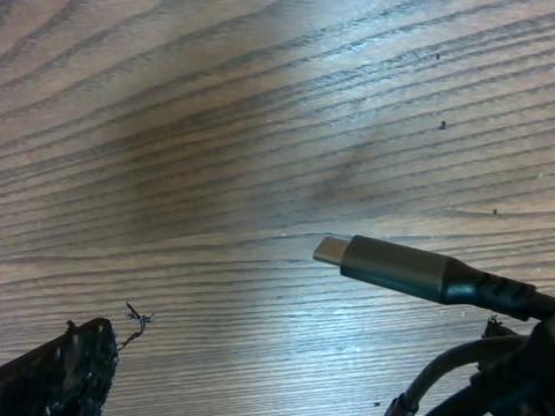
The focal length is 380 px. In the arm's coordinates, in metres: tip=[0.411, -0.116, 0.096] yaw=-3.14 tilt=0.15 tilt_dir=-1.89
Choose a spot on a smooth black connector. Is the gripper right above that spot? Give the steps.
Smooth black connector: pixel (421, 273)
Spot straight below the gripper: (292, 211)
Error right in the image ≈ 0.036 m
Error up in the image ≈ 0.010 m, after correcting for the viewing angle (in raw pixels, the point is below the landing spot)
Image right, in the arm's axes = (cos(yaw), sin(yaw)) = (cos(-3.14), sin(-3.14)) = (-1.000, -0.002)
Image up, in the arm's axes = (-sin(yaw), cos(yaw)) = (0.002, -1.000)
Move = error right × image right + error up × image up = 0.036 × (-1.000, -0.002) + 0.010 × (0.002, -1.000) = (-0.036, -0.010) m
New position = tip + move = (0.411, -0.116) + (-0.036, -0.010) = (0.375, -0.126) m
Distance to move = √((-0.036)² + (-0.010)²) = 0.037 m
Lined up (within 0.02 m)? 0.037 ≥ 0.02, so no
